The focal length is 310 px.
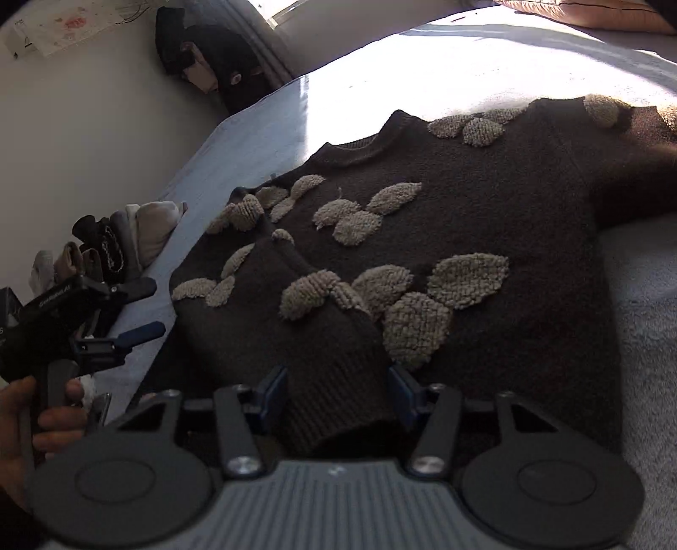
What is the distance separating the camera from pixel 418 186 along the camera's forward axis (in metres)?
0.24

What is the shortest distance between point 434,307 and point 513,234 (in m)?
0.06

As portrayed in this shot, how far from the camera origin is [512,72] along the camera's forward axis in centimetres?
30.6

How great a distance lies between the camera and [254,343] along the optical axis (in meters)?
0.19

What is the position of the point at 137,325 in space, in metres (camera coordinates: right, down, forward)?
(-0.325, 0.045, 0.438)

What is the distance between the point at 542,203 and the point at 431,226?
7.8 cm

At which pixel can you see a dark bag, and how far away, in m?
[211, 59], 1.689 m

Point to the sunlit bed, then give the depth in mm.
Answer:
(423, 55), 561 mm

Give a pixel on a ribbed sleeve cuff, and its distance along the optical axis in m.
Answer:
[334,380], 0.139 m

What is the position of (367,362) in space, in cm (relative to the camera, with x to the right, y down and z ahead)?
(1.4, 2.9, 14.0)

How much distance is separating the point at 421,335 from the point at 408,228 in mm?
91

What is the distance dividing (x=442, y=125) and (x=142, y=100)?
91.64 inches

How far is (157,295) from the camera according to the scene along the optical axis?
0.46 meters

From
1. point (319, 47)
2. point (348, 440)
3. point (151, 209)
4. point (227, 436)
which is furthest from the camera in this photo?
point (319, 47)

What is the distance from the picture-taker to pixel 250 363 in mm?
175

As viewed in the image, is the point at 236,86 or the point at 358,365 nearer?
the point at 358,365

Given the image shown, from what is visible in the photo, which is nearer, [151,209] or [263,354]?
[263,354]

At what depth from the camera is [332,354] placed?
5.83 inches

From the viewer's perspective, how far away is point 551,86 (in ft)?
0.79

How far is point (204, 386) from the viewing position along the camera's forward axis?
0.22m
